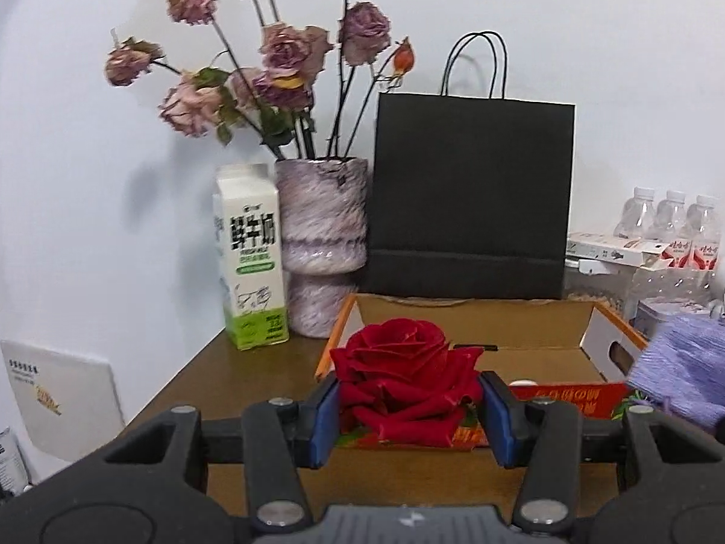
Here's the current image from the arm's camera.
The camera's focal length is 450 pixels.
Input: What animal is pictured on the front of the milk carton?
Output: Cow
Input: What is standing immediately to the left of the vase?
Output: It is a white and green milk carton.
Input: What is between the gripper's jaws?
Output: A red rose
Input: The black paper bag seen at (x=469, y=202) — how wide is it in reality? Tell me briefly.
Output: About 250 millimeters.
